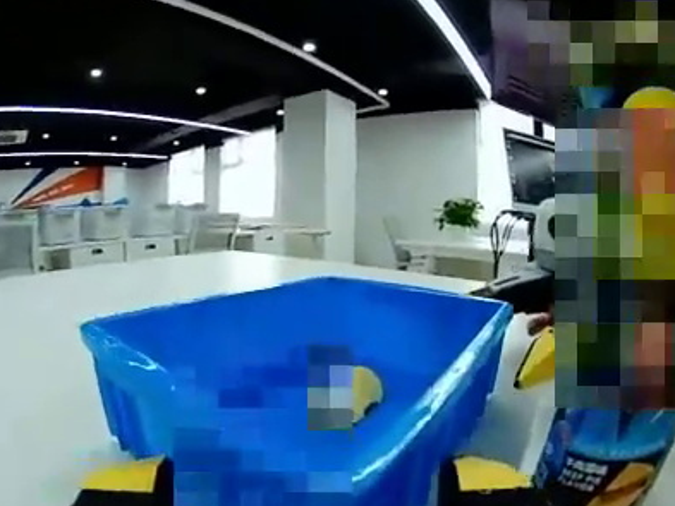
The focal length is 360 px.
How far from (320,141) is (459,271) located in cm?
269.7

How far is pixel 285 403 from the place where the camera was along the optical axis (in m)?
0.231

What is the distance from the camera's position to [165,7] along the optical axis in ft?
7.961

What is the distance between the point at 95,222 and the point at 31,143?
15.777ft

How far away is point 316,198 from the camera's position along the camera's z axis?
14.318ft

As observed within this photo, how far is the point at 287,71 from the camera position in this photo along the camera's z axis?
4120mm

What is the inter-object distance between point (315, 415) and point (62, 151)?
6.852 m

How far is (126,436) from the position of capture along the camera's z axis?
0.139 m

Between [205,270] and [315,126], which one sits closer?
[205,270]

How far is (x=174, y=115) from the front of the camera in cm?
497.5

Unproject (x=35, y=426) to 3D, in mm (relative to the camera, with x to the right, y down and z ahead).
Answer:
(-193, 107, 150)

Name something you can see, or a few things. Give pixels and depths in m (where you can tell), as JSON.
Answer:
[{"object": "tall chip container", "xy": [620, 301]}, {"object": "blue plastic box", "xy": [294, 385], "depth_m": 0.260}]

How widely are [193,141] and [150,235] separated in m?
4.108

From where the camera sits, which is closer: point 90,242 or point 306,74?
point 90,242

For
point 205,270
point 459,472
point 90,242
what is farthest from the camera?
point 90,242

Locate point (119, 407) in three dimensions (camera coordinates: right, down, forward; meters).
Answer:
(-0.100, 0.070, 0.133)

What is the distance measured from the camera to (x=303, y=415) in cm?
21.7

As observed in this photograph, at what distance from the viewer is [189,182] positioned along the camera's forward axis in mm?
5872
